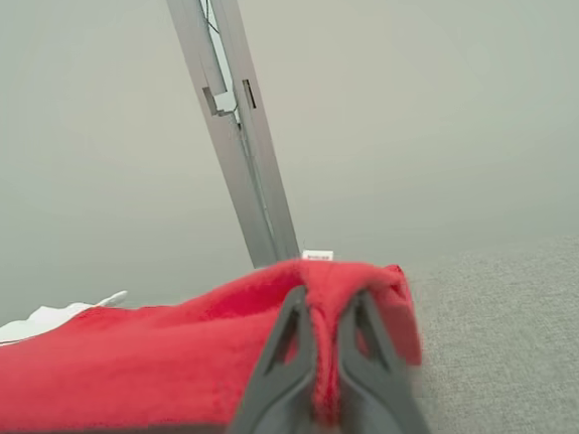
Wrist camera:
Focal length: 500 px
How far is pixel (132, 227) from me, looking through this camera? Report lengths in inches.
Depth: 29.2 in.
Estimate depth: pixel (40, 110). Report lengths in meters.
Somewhere near 0.689 m.
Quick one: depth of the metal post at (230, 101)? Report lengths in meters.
Maybe 0.655 m.
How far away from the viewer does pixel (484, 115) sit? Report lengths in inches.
Roughly 24.2 in.
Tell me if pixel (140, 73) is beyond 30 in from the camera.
No.
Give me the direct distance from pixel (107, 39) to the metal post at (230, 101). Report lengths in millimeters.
I'd say 167 mm.
